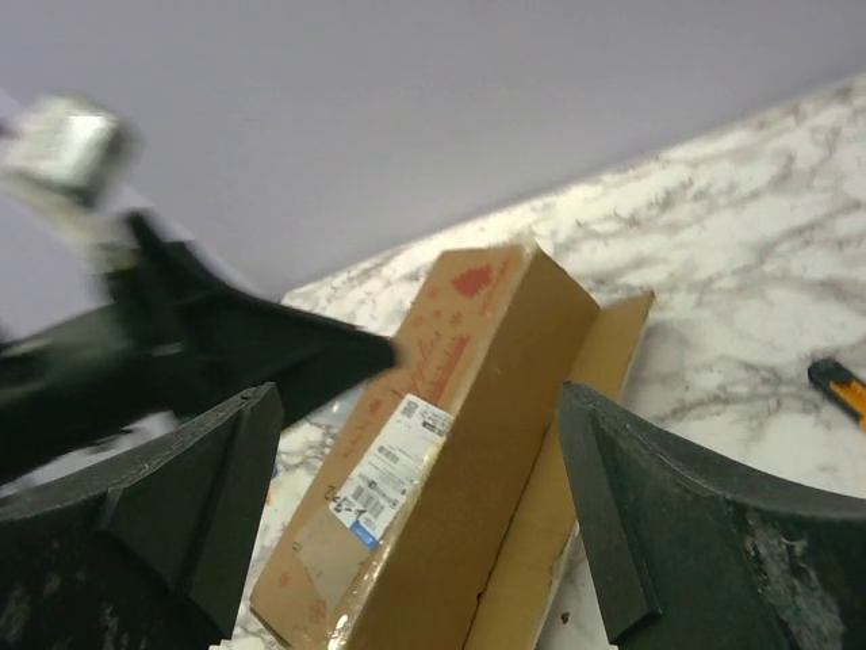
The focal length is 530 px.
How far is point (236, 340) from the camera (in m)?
0.213
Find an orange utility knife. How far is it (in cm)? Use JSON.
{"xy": [831, 378], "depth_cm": 41.1}
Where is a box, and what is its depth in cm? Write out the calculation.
Position in the image: (497, 324)
Edge pixels: (353, 412), (516, 503)
Size in the image = √((516 − 353)² + (503 − 412)²) = 187 px
True size ≈ 18.3 cm
Distance from the camera = focal length × true size ÷ size in the image = 530 × 18.3 ÷ 187 = 51.9 cm
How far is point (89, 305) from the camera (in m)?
0.856
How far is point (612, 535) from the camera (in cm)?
10.6
